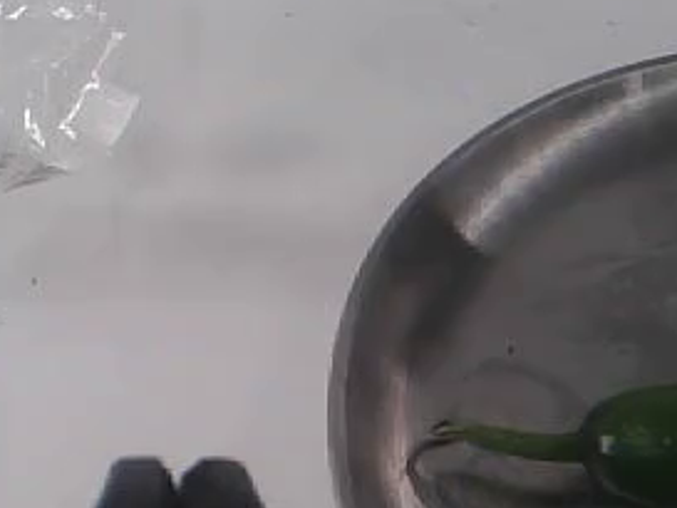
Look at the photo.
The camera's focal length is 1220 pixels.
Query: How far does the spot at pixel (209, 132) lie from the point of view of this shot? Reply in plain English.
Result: About 34.8 centimeters from the camera.
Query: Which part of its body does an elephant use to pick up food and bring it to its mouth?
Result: An elephant uses its trunk to pick up food.
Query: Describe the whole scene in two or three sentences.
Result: A round metal dish rests on a pale surface, with a glossy green vegetable partly visible inside it. A piece of clear, crinkled plastic lies in the upper left corner. Two dark gripper tips poke into view at the bottom edge.
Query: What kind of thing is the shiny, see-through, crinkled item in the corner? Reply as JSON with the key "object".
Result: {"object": "clear plastic wrapping"}
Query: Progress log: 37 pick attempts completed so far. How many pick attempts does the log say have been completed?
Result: 37 pick attempts
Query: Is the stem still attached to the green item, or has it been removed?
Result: Still attached
